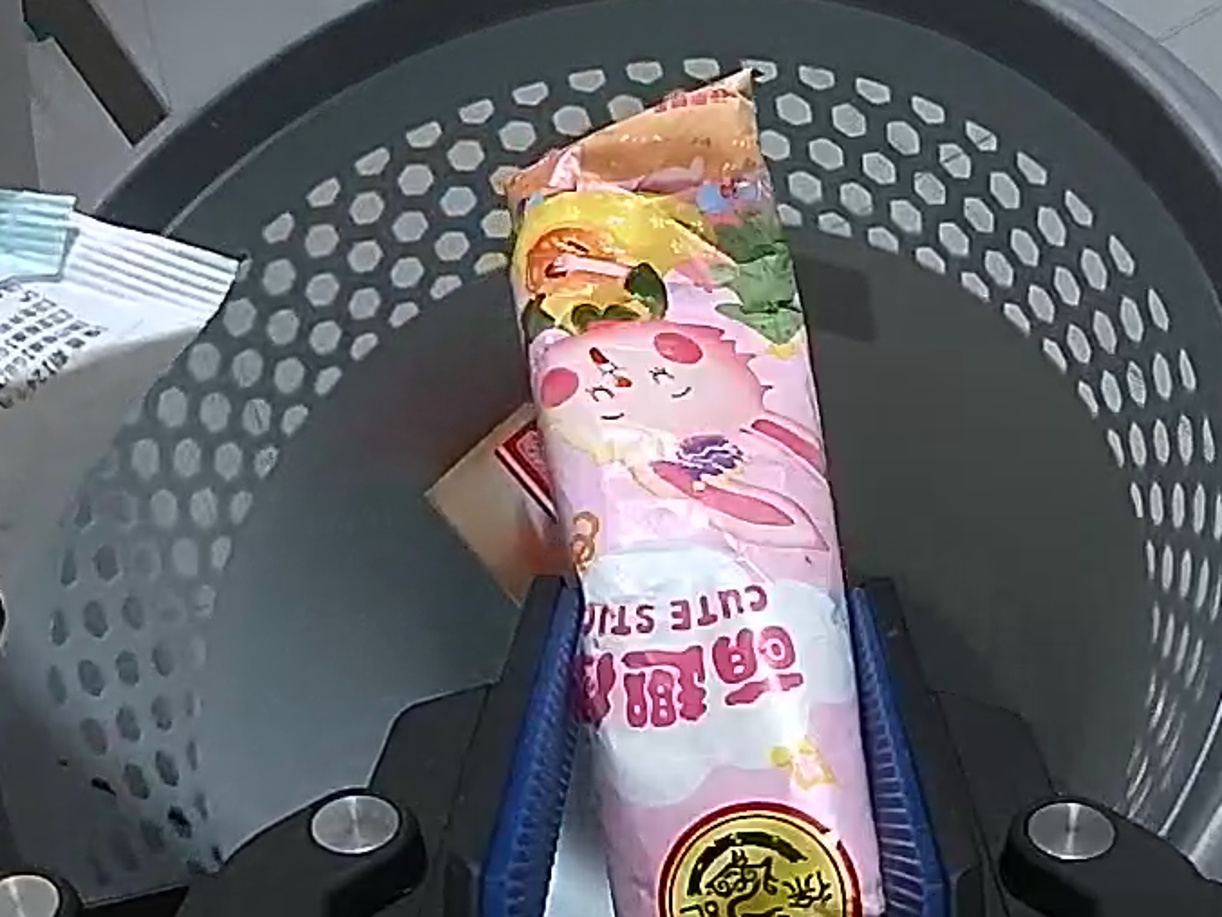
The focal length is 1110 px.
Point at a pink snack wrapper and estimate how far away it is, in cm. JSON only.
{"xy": [667, 357], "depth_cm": 12.9}
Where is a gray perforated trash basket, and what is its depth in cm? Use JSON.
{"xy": [1099, 422], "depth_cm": 23.4}
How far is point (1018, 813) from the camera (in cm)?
8.3
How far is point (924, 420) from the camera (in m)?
0.301
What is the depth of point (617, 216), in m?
0.143
